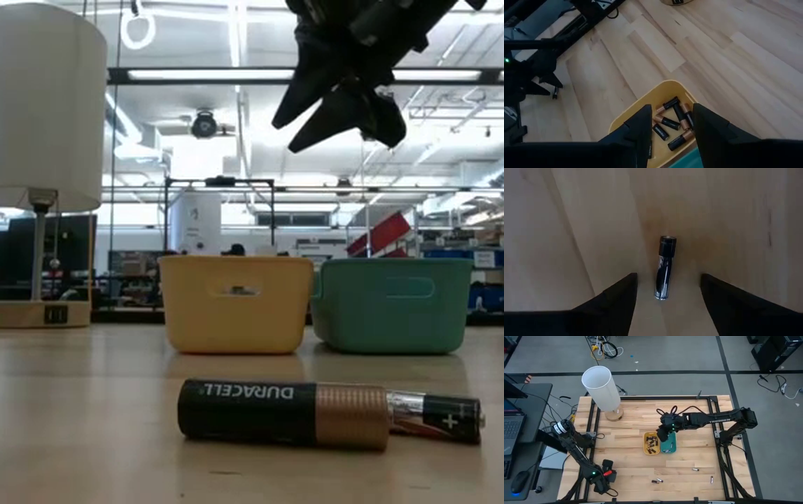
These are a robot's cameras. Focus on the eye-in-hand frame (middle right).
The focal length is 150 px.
For a straight-on approach to the slim dark battery at [665, 267], shift the end effector 3 mm to the left and 12 mm up.
